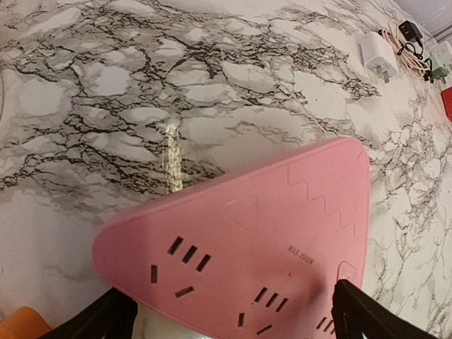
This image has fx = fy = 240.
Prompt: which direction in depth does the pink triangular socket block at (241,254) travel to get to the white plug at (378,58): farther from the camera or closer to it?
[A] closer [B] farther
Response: [B] farther

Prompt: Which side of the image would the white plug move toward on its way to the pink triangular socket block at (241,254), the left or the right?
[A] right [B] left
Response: [B] left

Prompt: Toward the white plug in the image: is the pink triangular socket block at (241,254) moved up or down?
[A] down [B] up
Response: [B] up

